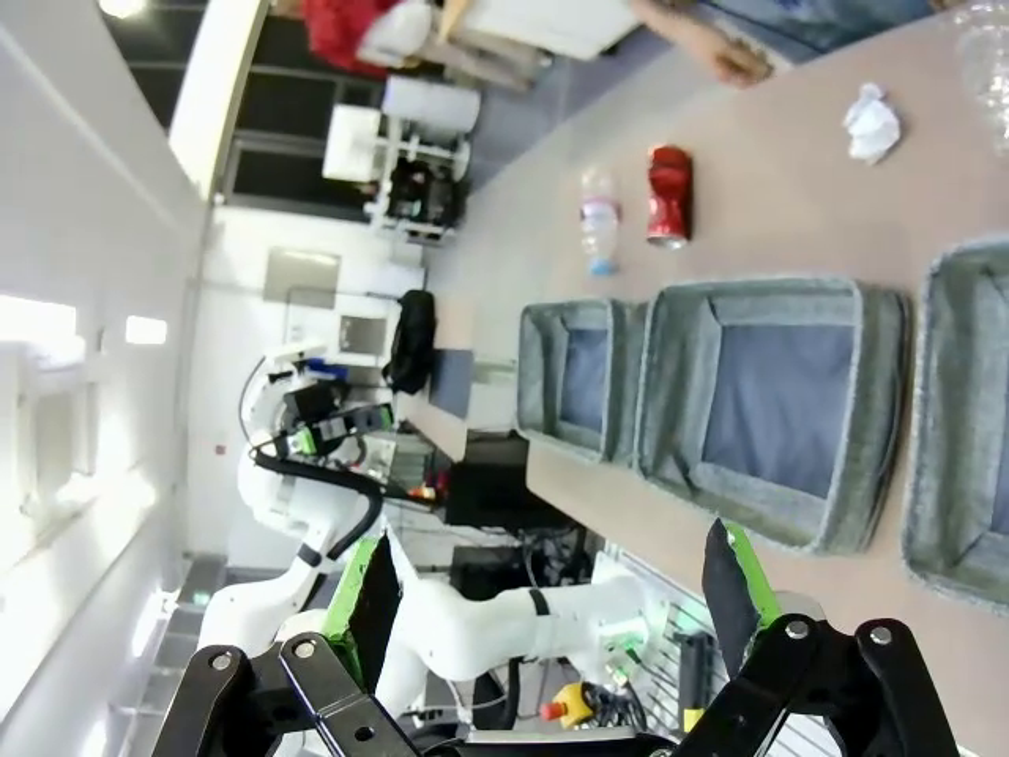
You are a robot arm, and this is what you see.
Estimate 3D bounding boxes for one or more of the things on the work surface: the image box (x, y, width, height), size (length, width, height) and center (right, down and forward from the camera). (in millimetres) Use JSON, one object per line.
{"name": "crumpled white paper", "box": [843, 82, 57, 84], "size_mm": [76, 39, 48], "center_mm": [326, -225, 395]}
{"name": "gray fabric bin", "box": [635, 279, 272, 275], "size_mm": [289, 235, 85], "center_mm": [238, 24, 510]}

